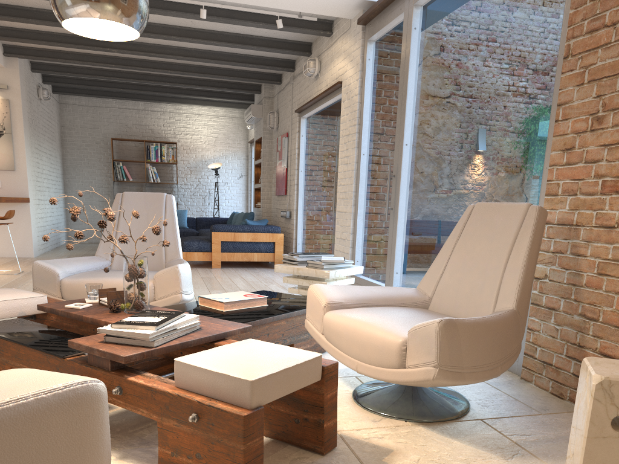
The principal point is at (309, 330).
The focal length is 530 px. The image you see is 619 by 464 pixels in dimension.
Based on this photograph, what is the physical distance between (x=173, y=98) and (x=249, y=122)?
1.95 m

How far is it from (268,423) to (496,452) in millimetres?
923

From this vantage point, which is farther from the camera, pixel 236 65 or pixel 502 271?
pixel 236 65

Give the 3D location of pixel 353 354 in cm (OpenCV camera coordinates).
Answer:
(21, 11, 243)

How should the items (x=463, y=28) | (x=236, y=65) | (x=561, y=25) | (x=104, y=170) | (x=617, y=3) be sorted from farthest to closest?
(x=104, y=170), (x=236, y=65), (x=463, y=28), (x=561, y=25), (x=617, y=3)

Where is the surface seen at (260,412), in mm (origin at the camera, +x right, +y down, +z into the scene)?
(-154, 257, 1649)

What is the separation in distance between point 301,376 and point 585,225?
66.7 inches

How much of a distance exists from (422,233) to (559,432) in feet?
7.88

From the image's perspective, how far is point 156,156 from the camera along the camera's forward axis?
11.2m

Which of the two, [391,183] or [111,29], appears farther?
[391,183]

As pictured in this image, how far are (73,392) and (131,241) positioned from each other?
3114 millimetres

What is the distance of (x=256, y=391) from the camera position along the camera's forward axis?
163 cm

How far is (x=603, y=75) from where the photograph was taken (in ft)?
8.00

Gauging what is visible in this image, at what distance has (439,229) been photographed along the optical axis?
4098 millimetres

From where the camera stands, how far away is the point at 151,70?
26.6 feet

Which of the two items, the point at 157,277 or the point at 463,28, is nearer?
the point at 157,277

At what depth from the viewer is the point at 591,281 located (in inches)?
100.0

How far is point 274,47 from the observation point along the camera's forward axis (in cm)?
685

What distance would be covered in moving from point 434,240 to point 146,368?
2.69 metres

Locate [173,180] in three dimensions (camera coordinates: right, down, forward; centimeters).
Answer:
(-304, -333, 1174)

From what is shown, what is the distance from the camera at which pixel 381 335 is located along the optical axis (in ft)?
7.37

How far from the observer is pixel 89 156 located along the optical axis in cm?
1118

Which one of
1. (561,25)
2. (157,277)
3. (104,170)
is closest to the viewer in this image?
(561,25)
